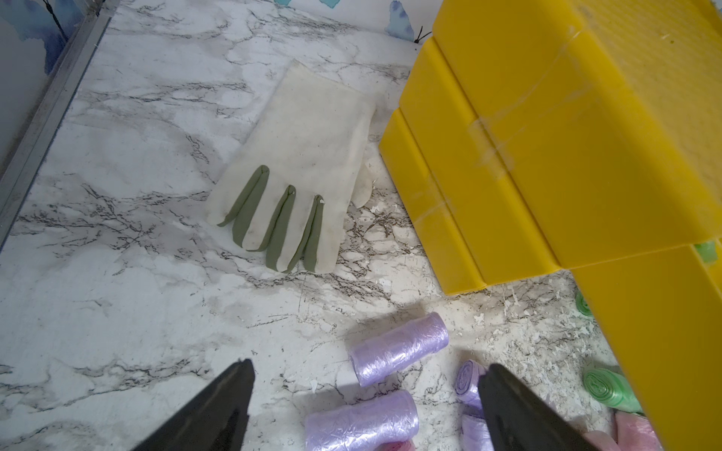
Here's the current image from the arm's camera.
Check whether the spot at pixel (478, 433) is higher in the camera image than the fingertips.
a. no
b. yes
a. no

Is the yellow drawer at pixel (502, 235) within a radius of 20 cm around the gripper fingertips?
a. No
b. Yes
b. Yes

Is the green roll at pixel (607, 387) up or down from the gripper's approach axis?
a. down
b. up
a. down

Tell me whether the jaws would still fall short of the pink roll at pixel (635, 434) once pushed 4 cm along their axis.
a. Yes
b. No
a. Yes

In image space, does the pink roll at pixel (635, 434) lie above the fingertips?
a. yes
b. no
b. no

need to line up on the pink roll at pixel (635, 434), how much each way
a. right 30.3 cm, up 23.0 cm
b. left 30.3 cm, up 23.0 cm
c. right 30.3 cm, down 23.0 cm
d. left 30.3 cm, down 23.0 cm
c. right 30.3 cm, down 23.0 cm

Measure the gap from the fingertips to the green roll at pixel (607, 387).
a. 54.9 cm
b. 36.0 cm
b. 36.0 cm

